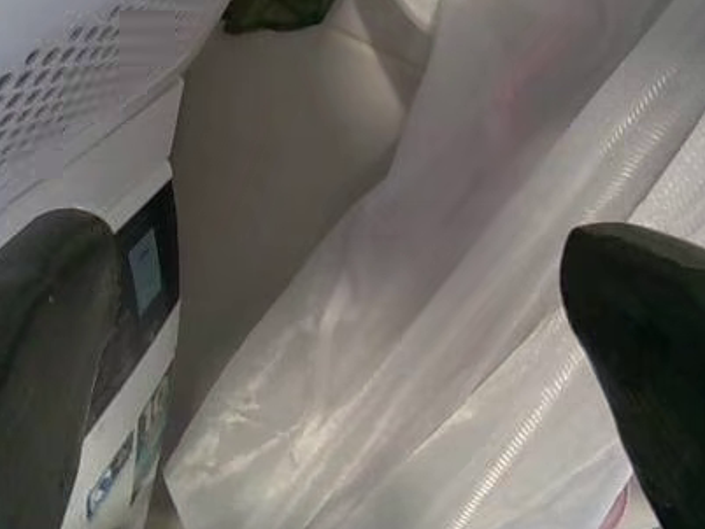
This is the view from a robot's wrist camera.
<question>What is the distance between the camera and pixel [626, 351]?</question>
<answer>About 9.0cm.</answer>
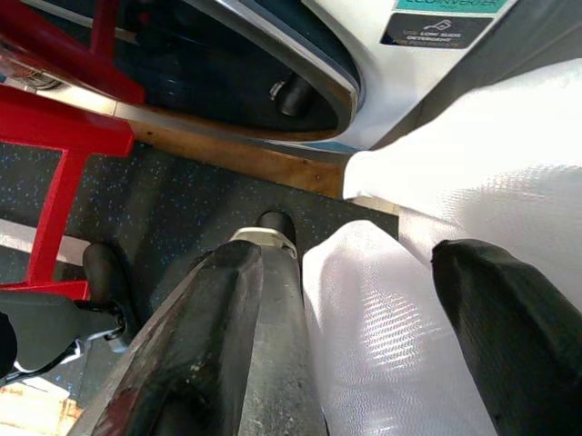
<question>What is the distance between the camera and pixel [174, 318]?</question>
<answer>About 6.4cm.</answer>
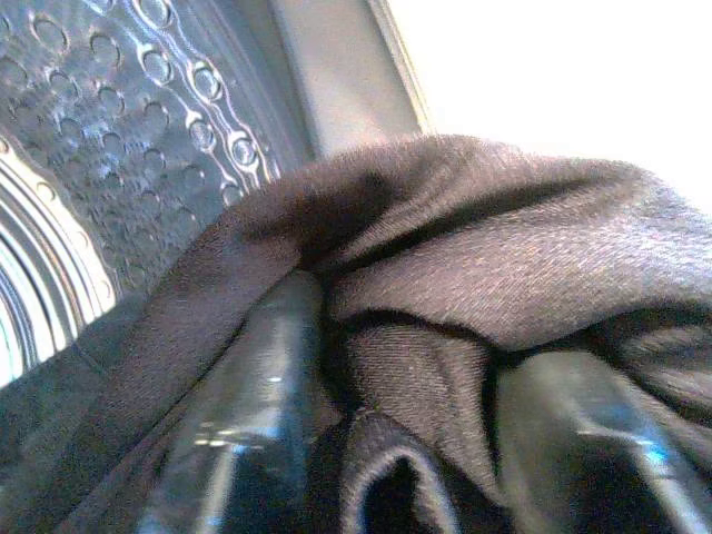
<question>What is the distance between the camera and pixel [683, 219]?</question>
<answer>About 6.6cm.</answer>
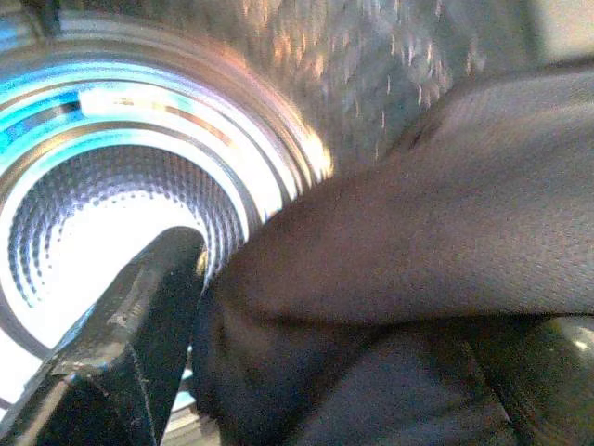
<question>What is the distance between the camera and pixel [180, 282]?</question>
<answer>About 7.4cm.</answer>
